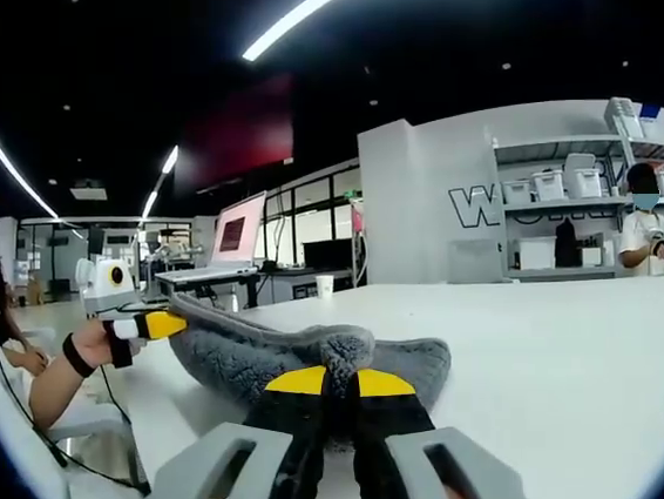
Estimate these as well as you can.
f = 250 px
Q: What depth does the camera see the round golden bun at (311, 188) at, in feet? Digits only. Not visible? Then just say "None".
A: None
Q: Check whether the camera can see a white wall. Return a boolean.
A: true
